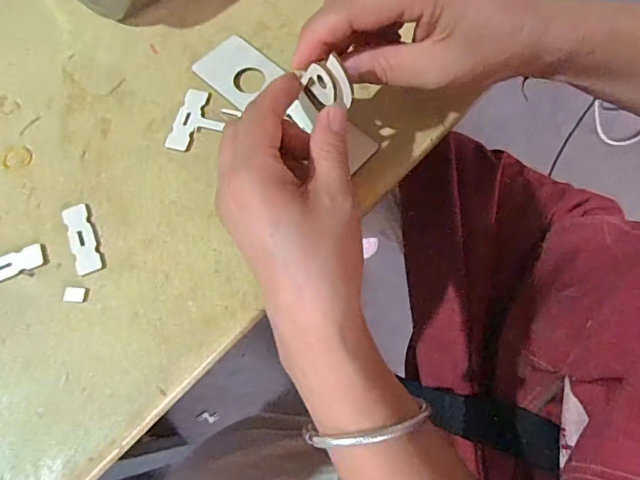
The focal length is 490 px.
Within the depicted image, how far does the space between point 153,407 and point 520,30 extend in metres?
0.298

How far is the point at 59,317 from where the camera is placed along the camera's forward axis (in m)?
0.320

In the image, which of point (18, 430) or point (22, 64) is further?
point (22, 64)

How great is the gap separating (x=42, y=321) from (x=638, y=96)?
1.324 feet

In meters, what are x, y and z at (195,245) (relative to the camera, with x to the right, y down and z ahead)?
(-0.080, 0.003, 0.330)

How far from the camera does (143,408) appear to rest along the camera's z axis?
0.297m

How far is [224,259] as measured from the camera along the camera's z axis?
32.5 centimetres

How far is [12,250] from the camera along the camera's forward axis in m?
0.339

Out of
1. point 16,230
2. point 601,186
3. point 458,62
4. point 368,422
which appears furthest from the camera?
point 601,186

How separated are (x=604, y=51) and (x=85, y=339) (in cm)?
35.5

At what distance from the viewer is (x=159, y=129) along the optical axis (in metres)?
0.361

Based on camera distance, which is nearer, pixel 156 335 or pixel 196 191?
pixel 156 335

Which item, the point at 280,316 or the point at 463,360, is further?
the point at 463,360

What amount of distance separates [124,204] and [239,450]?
29.9 cm

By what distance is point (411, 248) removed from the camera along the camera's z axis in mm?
537

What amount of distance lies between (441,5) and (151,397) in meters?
0.271

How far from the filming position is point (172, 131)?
35.9 cm

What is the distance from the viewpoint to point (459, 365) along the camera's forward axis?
0.436m

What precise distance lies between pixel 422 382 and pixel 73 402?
30.1 centimetres

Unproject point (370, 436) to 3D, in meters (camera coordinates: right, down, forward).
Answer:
(0.026, 0.097, 0.243)

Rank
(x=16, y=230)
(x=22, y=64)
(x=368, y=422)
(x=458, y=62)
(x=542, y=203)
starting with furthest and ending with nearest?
(x=542, y=203)
(x=22, y=64)
(x=16, y=230)
(x=458, y=62)
(x=368, y=422)

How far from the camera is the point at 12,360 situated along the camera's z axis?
31.5cm

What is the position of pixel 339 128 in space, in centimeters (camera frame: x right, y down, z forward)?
(1.2, -6.5, 28.7)
